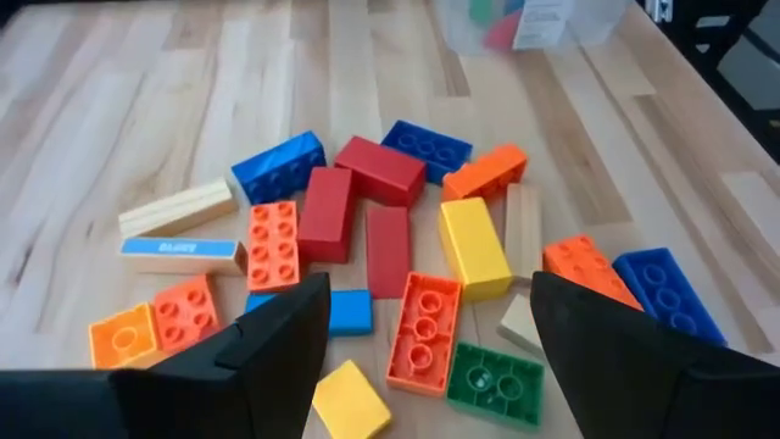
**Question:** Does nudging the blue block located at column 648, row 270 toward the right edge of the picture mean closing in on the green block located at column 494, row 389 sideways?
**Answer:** no

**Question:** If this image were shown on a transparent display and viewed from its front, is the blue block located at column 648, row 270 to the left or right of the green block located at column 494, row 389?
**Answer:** right

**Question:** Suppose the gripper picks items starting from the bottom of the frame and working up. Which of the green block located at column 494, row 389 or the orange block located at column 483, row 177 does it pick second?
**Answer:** the orange block

